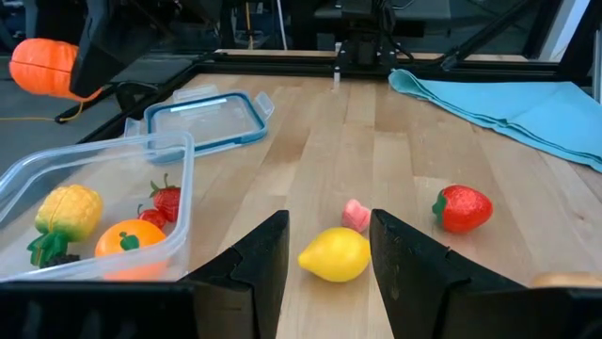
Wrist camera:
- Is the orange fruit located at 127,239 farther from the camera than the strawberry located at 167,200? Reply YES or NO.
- NO.
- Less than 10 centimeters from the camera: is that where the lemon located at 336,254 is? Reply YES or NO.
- NO.
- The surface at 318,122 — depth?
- Roughly 47.4 centimeters.
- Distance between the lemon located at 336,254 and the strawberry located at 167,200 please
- Roughly 18.0 centimeters.
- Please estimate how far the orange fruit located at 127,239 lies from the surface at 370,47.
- Roughly 52.1 centimeters.
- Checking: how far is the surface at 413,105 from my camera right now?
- Roughly 50.9 centimeters.
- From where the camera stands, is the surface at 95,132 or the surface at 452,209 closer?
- The surface at 452,209.
